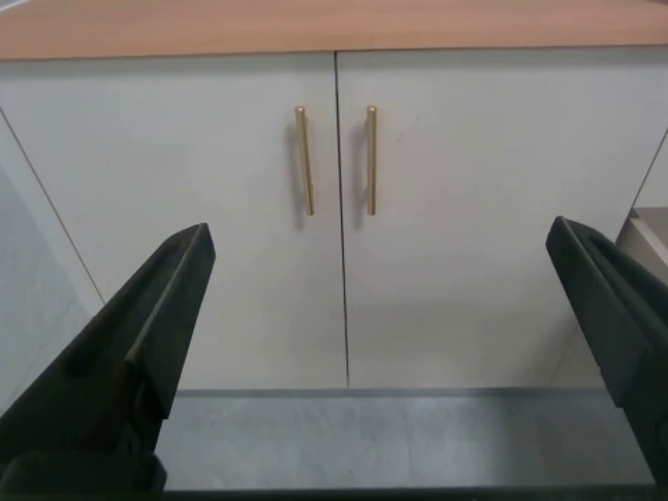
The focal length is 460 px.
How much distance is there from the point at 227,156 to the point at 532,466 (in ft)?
2.835

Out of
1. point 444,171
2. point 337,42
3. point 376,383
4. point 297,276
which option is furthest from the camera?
point 376,383

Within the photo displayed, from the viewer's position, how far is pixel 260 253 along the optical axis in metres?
0.706

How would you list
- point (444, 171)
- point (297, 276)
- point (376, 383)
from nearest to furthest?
point (444, 171), point (297, 276), point (376, 383)

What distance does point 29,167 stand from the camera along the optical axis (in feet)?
1.981

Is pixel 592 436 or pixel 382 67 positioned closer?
pixel 382 67

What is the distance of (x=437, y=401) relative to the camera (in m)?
1.046

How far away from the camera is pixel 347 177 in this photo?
611mm

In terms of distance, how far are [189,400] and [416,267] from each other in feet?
2.235

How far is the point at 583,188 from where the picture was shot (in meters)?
0.612

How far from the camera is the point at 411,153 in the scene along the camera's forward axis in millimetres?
584

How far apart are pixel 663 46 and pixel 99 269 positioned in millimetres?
820

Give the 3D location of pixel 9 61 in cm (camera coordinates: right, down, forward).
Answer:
(-36.5, -21.2, 51.4)

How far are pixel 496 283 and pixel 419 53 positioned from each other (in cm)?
40.6

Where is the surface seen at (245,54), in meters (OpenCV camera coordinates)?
(-0.097, -0.216, 0.501)

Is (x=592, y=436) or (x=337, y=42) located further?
(x=592, y=436)

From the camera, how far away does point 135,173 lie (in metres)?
0.609

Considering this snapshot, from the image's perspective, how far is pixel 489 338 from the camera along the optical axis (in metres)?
0.840

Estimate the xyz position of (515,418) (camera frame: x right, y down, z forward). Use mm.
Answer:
(413, 381, 999)

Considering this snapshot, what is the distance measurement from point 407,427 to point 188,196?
0.706m

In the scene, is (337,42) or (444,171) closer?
(337,42)

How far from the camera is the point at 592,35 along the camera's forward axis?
0.482m

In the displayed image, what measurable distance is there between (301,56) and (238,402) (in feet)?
2.736
